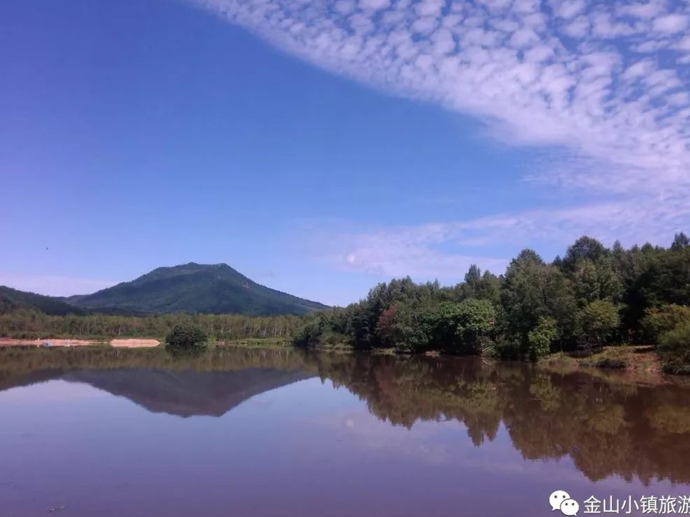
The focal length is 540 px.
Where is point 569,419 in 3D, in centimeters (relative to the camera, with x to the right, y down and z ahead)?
(894, 642, 2144)

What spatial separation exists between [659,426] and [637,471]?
6.79m

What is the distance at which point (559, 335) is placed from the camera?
51.4 m

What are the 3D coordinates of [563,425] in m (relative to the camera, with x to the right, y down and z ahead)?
(8.27, 6.32, 20.39)

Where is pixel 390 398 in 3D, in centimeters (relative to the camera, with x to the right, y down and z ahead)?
(241, 745, 2857)

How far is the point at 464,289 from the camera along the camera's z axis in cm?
7518

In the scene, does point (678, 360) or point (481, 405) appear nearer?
point (481, 405)

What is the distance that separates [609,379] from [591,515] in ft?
89.8

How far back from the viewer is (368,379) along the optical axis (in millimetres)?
40231

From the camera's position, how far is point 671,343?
35.8 m

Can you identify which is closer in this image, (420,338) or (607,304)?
(607,304)

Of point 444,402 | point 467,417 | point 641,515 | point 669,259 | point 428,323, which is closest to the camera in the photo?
point 641,515

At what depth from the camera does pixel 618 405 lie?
24852mm

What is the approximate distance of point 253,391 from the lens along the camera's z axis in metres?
34.2

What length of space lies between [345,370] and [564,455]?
3385cm

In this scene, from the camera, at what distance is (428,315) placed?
230 feet

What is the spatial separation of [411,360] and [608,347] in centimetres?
2004

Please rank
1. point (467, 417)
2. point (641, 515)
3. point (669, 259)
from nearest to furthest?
point (641, 515) → point (467, 417) → point (669, 259)

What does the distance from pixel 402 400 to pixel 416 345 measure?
4435 cm

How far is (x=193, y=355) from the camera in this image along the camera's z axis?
75.5m

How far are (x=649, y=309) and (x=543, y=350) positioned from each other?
9941 mm

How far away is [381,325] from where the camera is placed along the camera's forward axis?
78.5m

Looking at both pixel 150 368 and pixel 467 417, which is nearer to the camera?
pixel 467 417
